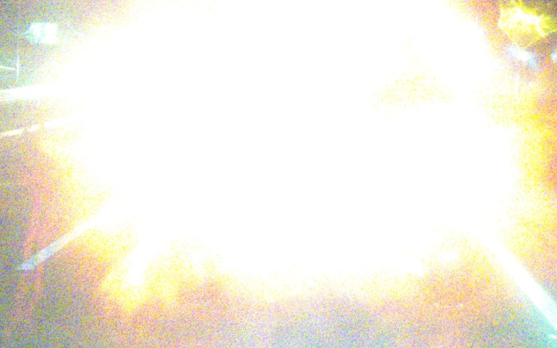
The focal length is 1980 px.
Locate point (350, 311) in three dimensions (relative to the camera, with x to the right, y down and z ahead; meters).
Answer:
(0.40, 0.77, 11.14)

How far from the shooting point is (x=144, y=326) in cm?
1164

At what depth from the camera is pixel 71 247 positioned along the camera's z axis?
52.9 feet

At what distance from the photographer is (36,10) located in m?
44.5

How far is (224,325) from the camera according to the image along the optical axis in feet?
37.4

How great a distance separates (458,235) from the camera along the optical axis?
36.4 ft

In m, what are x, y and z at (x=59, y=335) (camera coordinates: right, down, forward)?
(-1.22, 0.89, 11.13)

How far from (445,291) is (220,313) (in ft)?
4.19

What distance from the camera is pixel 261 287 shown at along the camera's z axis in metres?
11.2

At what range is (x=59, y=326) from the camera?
1140 cm

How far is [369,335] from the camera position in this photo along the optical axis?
36.6 feet

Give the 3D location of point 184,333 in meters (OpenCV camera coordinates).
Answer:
(-0.54, 0.90, 11.36)

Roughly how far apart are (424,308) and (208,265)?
124cm

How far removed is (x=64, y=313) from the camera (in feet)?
39.7
